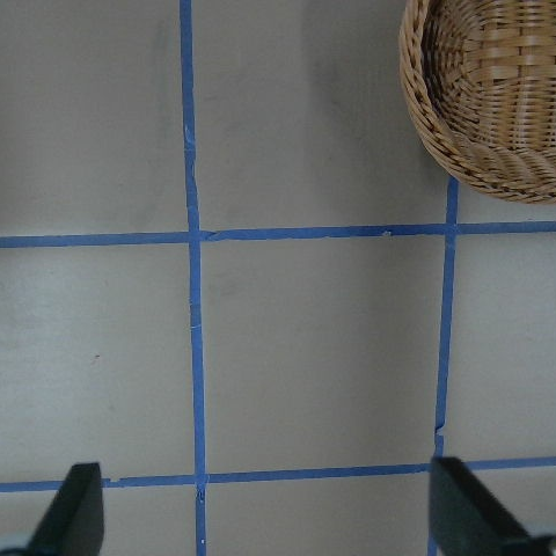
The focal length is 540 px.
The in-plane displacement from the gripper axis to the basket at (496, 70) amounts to 220 mm right and 201 mm up.
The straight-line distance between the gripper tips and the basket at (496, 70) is 439 mm.
